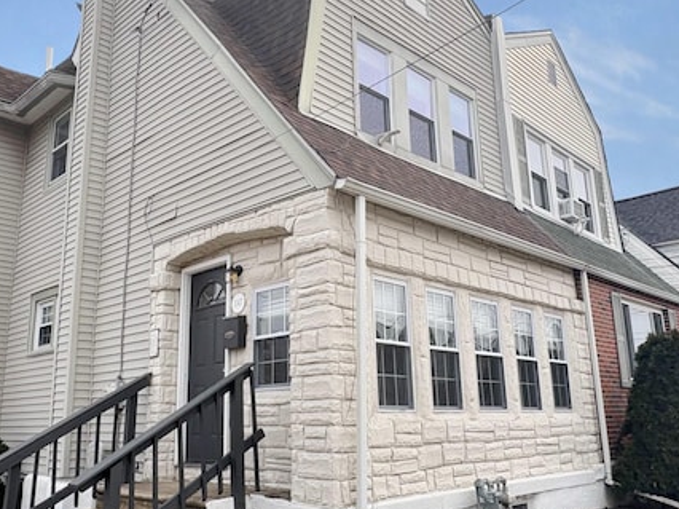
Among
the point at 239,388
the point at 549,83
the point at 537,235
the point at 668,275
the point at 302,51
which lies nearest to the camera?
the point at 239,388

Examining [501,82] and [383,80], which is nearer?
[383,80]

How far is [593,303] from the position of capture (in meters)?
9.38

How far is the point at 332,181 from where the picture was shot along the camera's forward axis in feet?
18.0

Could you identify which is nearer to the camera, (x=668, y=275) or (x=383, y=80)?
(x=383, y=80)

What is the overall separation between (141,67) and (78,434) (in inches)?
186

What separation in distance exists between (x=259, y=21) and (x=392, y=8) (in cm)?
181

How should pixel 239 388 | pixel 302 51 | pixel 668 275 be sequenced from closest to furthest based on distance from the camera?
pixel 239 388 < pixel 302 51 < pixel 668 275

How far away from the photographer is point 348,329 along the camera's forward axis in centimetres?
547

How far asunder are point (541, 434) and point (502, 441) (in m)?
0.90

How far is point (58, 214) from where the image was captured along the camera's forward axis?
9661mm

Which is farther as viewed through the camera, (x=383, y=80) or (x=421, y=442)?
(x=383, y=80)

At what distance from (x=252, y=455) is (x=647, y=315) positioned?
8.61 meters

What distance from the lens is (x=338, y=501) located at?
500cm

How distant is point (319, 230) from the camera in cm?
552

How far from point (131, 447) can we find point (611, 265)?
327 inches

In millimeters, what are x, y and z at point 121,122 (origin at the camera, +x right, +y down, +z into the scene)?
(-2982, -1814, 8606)

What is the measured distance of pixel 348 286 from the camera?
559cm

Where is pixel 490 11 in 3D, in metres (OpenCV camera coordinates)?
(2.53, -4.08, 10.69)

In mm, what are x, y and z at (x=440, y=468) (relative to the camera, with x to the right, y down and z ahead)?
(968, 2046, 6096)

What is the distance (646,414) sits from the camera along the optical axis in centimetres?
844

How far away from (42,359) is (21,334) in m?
0.98

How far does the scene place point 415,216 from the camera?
21.1ft
